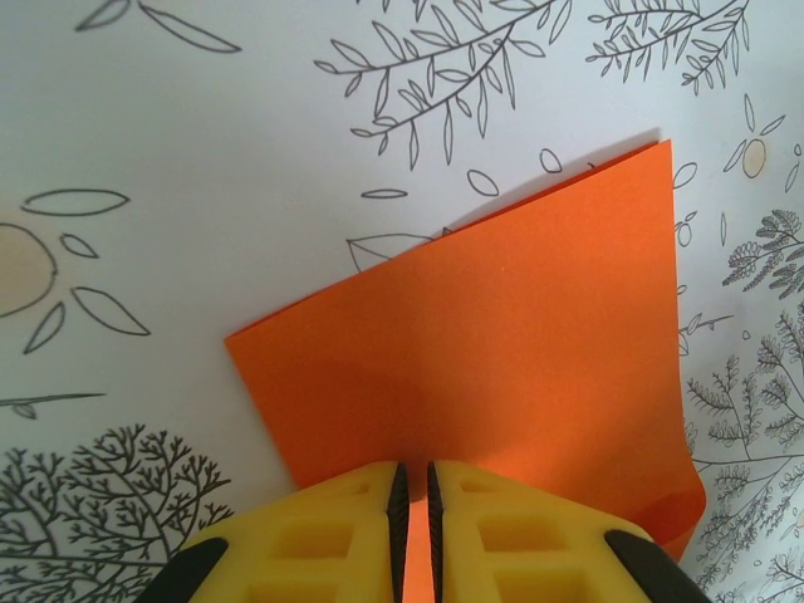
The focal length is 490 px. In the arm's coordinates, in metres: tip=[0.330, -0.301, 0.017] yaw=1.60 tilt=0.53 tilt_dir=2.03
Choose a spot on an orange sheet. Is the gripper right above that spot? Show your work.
Orange sheet: pixel (509, 348)
Going straight down, the gripper lands at: (413, 478)
Error right in the picture ≈ 0.022 m
Error up in the picture ≈ 0.023 m
Picture right, in the arm's axes = (cos(yaw), sin(yaw)) = (cos(1.60), sin(1.60)) = (-0.029, 1.000)
Picture up, in the arm's axes = (-sin(yaw), cos(yaw)) = (-1.000, -0.029)
Move = error right × picture right + error up × picture up = 0.022 × (-0.029, 1.000) + 0.023 × (-1.000, -0.029) = (-0.024, 0.021) m
Target = tip + move = (0.330, -0.301) + (-0.024, 0.021) = (0.306, -0.280) m
Distance to move = √((-0.024)² + 0.021²) = 0.032 m
Lined up (within 0.02 m)? 0.032 ≥ 0.02, so no
